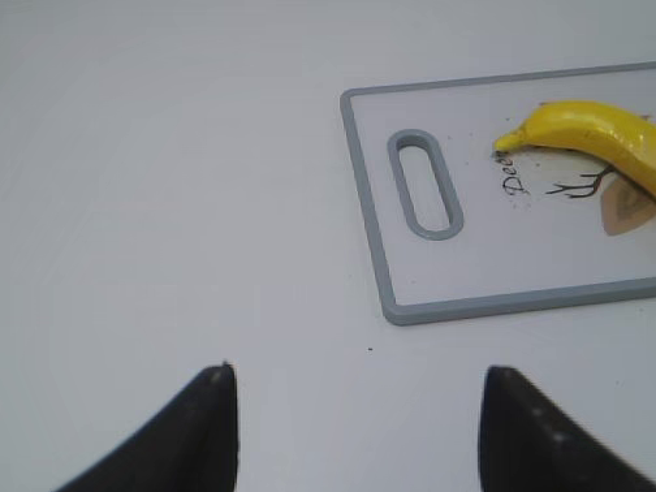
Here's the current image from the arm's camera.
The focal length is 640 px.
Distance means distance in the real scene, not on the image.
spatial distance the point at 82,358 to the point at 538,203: 313 mm
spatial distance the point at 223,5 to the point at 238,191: 251 mm
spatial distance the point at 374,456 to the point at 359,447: 9 mm
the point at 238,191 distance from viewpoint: 465 mm
